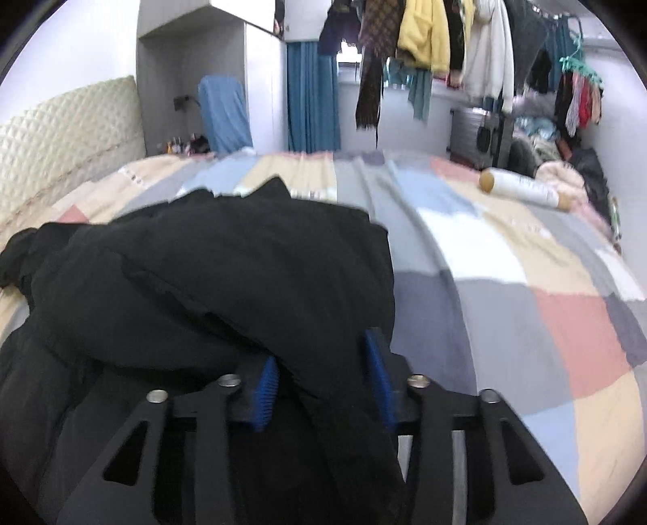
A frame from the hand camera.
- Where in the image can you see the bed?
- 506,283
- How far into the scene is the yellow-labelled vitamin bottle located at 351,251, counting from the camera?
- not found
